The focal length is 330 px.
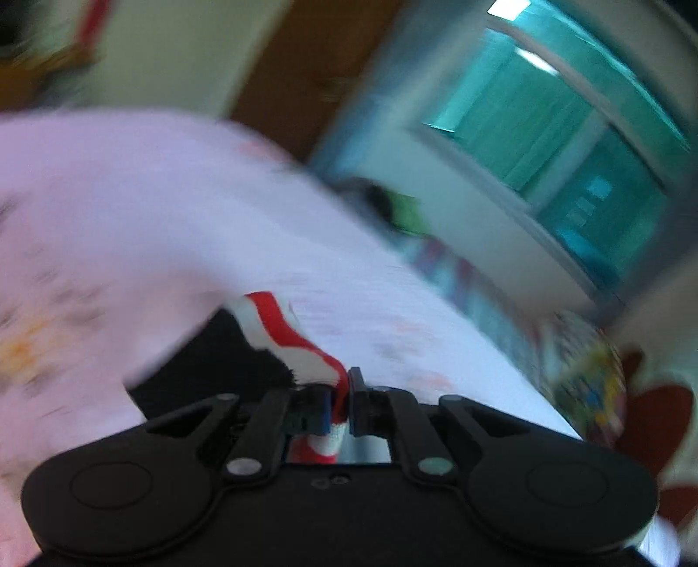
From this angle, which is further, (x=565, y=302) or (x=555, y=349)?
(x=565, y=302)

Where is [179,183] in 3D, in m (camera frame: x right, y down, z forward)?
(-0.180, -0.124, 0.308)

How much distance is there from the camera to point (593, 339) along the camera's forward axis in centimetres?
125.5

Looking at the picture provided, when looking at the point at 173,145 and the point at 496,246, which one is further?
the point at 496,246

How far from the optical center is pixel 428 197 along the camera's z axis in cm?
172.6

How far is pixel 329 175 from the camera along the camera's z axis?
1.726 meters

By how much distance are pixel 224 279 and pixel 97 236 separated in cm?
11.7

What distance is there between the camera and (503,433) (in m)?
0.075

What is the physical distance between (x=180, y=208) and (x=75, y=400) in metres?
0.215

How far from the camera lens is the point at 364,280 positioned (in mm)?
398

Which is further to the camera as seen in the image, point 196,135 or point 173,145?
point 196,135

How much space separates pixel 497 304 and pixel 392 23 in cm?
173.0

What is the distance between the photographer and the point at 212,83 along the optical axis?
1827 mm

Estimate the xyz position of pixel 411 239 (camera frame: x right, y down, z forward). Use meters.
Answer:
(0.315, -0.263, 1.465)

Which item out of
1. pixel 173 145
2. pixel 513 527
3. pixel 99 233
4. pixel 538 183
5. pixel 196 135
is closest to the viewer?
pixel 513 527

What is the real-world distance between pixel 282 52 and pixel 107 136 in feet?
6.563

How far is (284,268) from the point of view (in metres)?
0.319

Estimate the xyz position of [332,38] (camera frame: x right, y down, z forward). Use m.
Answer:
(-0.064, -1.606, 1.546)

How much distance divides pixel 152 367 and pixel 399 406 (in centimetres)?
15.0

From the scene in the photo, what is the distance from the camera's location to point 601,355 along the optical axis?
113.8 cm

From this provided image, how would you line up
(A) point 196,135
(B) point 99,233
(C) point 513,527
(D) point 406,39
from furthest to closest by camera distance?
1. (D) point 406,39
2. (A) point 196,135
3. (B) point 99,233
4. (C) point 513,527

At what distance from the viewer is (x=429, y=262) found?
139.1cm

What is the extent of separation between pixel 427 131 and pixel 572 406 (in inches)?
62.98
